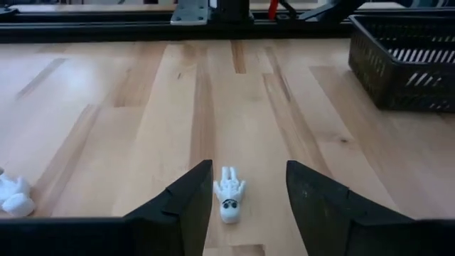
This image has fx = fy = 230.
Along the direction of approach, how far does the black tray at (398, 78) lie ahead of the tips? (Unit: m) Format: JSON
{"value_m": 0.091}

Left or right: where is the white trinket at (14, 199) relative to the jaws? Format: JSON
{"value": "left"}

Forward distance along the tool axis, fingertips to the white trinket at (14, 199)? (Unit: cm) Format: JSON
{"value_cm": 1.3}

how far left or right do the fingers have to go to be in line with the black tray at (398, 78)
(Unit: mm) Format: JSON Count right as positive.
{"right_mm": 125}

